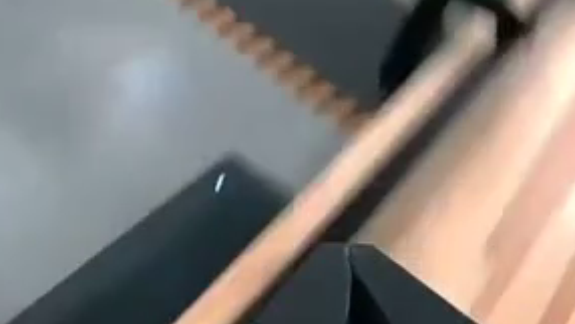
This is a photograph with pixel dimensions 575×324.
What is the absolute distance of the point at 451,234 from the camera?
17.64 inches

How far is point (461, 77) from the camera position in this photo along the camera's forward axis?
519 millimetres

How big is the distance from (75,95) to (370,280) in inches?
59.73

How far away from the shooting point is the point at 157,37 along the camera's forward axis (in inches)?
64.96

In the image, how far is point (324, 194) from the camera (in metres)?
0.443

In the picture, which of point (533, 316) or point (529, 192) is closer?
point (533, 316)

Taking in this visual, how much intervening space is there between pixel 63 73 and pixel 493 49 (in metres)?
1.225

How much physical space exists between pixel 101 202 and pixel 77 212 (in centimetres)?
5.3

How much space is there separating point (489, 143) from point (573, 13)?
0.202 m

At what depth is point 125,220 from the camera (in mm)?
1366

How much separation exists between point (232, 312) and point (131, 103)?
1216 millimetres

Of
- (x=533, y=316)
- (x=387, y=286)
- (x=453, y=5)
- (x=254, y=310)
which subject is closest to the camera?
(x=387, y=286)

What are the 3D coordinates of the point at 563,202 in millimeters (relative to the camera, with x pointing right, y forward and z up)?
(207, 483, -30)

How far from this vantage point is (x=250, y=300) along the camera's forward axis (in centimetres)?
38.6

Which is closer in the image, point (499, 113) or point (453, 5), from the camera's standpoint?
point (499, 113)

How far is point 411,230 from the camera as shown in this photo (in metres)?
0.444

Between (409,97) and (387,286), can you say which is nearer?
(387,286)

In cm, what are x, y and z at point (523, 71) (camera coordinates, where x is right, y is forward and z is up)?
(20.1, 55.0, 7.7)

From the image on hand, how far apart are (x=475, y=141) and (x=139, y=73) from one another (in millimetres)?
1210

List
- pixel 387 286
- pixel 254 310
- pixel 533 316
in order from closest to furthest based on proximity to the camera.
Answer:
1. pixel 387 286
2. pixel 254 310
3. pixel 533 316

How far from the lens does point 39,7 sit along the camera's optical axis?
1.635 meters

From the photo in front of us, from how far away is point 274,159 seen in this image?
1510 mm

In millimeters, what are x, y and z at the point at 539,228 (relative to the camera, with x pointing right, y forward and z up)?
(182, 465, -48)
